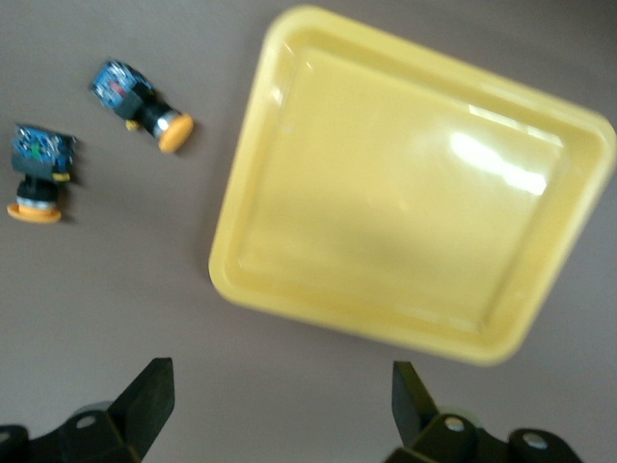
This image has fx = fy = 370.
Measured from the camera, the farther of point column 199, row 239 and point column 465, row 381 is point column 465, row 381.
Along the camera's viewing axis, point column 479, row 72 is 12 inches out.
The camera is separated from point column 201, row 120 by 13 inches.
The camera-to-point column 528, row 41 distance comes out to 13 inches.
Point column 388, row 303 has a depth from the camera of 16 inches.
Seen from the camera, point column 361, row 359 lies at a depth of 16 inches.
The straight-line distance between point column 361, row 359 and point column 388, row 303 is 3 inches.
